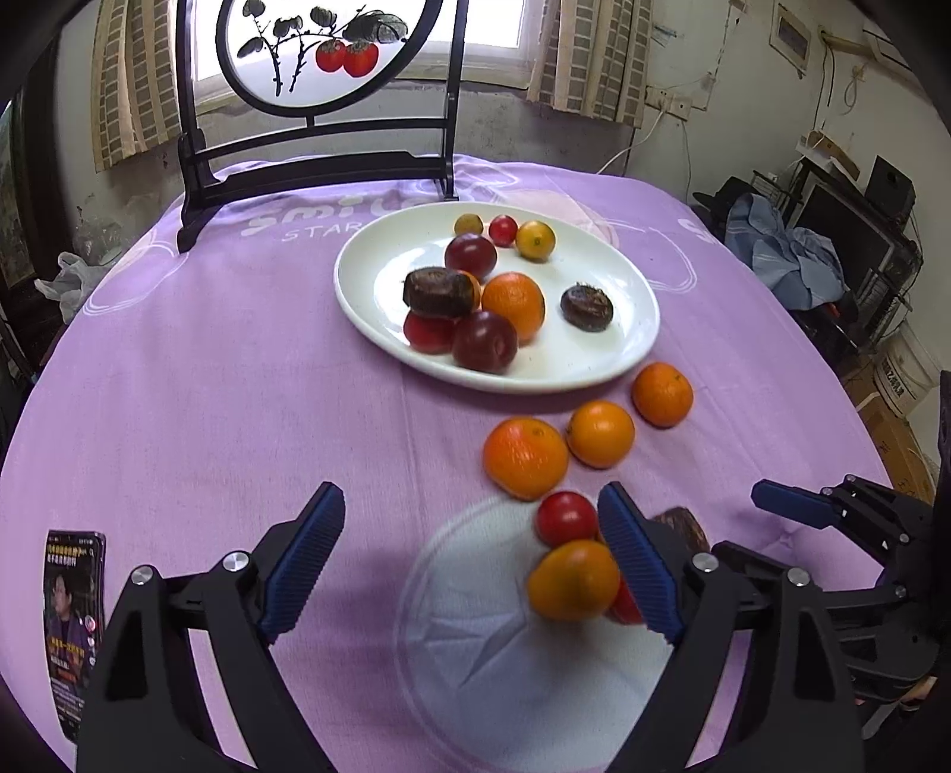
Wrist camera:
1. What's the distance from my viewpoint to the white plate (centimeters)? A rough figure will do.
Approximately 25 centimetres.
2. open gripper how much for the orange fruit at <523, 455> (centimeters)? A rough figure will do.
Approximately 4 centimetres.
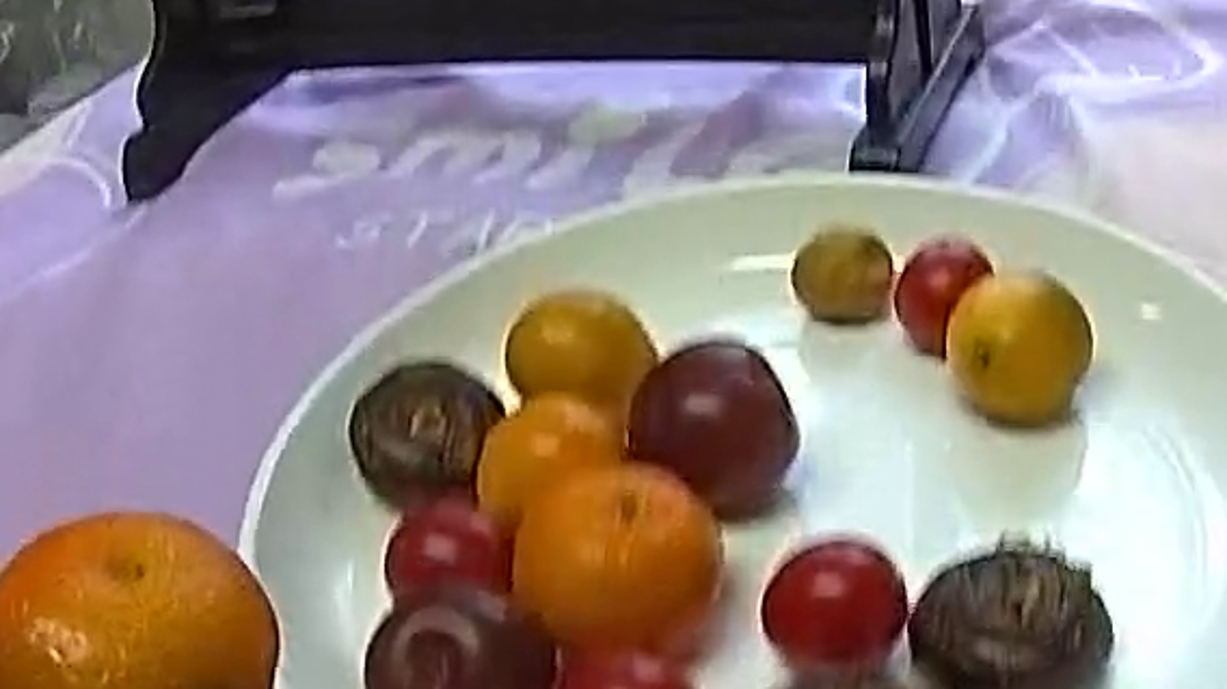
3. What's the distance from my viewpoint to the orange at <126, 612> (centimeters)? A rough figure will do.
Approximately 16 centimetres.
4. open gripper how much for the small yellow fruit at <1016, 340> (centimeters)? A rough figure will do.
Approximately 4 centimetres.
